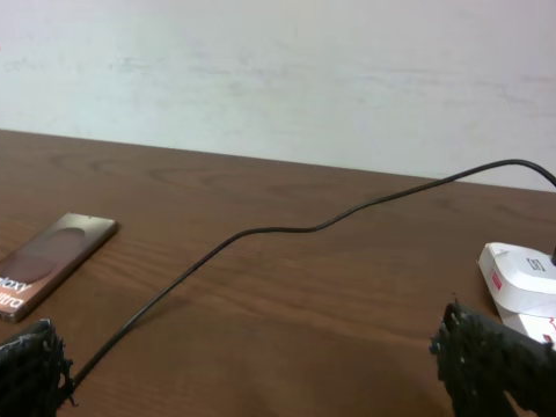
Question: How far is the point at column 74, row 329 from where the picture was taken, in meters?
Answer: Around 0.298 meters

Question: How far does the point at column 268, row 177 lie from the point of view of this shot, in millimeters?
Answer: Around 569 millimeters

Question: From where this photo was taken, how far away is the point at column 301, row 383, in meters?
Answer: Around 0.273 meters

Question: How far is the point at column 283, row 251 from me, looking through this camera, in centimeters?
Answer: Around 40.9 centimeters

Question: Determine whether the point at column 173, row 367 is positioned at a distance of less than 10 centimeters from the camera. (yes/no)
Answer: No

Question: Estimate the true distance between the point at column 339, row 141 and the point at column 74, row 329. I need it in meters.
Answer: Around 0.452 meters

